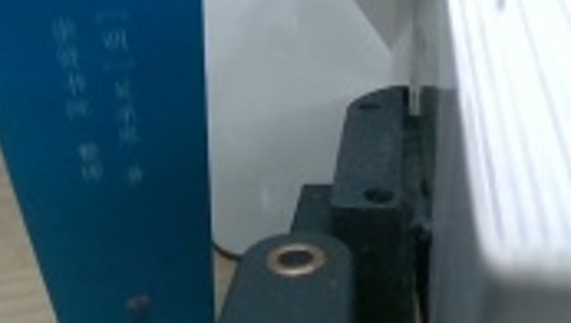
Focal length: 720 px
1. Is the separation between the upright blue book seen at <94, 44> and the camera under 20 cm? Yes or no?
Yes.
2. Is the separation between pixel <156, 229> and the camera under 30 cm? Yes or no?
Yes.
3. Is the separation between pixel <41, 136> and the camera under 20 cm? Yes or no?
Yes.
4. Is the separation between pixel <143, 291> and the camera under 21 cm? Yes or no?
Yes.
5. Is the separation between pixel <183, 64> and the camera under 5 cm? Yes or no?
No.
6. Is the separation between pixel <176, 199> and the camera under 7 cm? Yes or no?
No.
